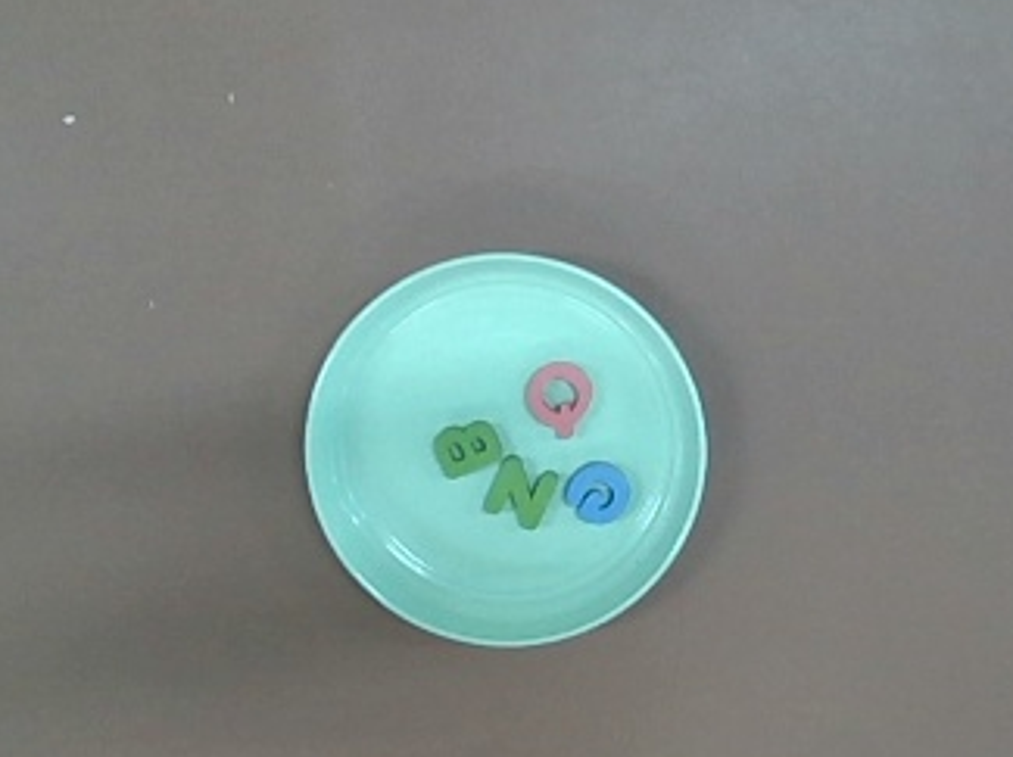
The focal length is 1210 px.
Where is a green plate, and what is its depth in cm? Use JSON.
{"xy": [503, 506], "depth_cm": 62.0}
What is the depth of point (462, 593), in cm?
62.8
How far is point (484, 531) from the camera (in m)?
0.625
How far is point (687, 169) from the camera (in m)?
0.594
